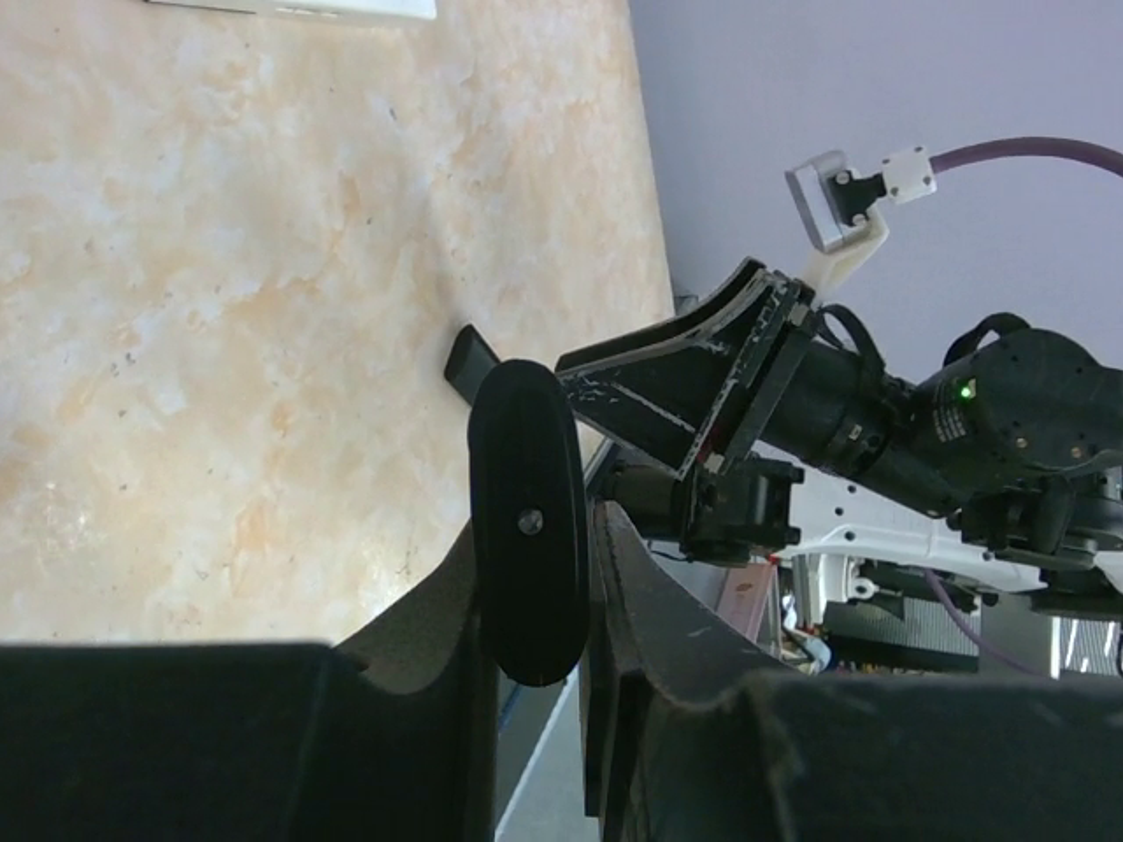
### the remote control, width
About 1.5 centimeters.

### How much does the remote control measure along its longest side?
Looks like 4.2 centimeters.

